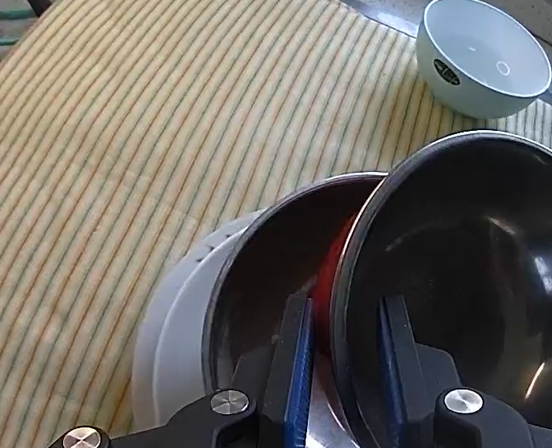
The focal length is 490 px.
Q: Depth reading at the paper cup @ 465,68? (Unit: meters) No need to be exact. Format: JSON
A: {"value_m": null}
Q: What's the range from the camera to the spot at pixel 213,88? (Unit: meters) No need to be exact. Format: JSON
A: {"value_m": 0.32}
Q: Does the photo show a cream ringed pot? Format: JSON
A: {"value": false}
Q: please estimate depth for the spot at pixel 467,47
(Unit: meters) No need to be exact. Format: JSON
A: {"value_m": 0.34}
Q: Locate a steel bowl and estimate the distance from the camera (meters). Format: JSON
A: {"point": [261, 291], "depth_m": 0.17}
